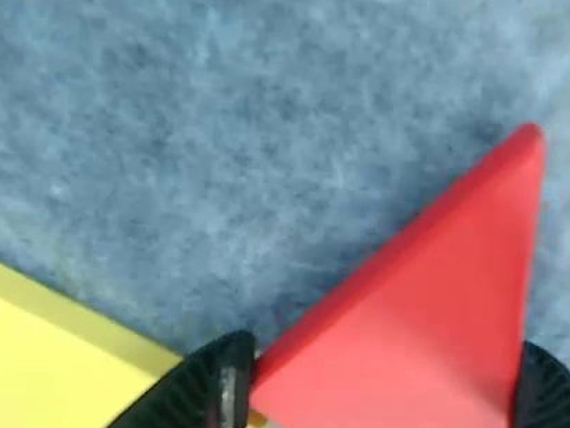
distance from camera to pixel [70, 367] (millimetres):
118
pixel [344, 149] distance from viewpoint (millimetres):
99
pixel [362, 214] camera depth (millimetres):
104
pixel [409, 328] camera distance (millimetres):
98
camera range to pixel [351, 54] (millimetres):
92
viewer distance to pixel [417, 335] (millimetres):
98
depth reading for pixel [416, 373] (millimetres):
101
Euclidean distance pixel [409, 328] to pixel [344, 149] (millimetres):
30
